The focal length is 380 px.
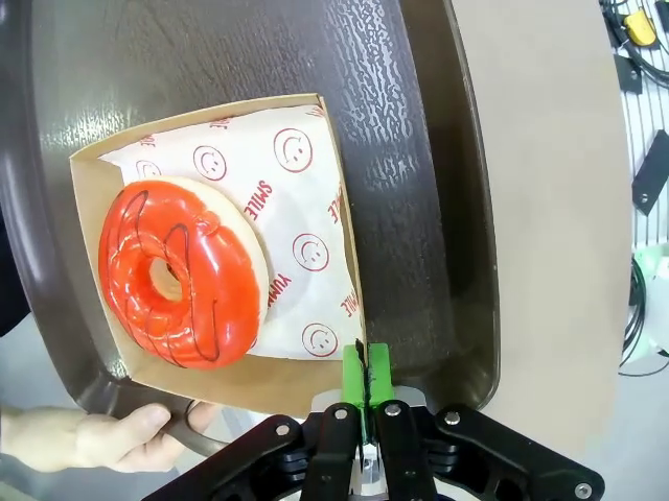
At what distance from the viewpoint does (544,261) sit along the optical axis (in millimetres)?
428

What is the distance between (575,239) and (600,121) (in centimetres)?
16.5

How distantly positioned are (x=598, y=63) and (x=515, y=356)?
419mm

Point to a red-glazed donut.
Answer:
(177, 275)

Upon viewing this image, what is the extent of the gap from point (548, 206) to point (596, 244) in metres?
0.103

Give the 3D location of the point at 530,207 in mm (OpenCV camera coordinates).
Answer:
(247, -63, 412)

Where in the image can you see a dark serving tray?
(419, 156)

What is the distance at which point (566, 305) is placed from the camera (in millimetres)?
443

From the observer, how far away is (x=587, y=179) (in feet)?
1.324

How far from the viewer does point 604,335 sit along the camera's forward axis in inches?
17.91

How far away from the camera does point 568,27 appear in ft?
1.163

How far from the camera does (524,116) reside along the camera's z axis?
1.271 ft

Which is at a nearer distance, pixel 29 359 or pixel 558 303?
pixel 558 303

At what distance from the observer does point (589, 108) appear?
38.1 centimetres

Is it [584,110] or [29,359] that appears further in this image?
[29,359]

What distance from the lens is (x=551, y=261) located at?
0.428 metres

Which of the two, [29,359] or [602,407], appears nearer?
[602,407]

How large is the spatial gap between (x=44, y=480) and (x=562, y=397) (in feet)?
8.282

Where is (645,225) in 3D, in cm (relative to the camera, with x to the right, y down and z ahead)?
(58.4, -6.0, 51.6)

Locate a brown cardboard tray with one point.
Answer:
(209, 381)
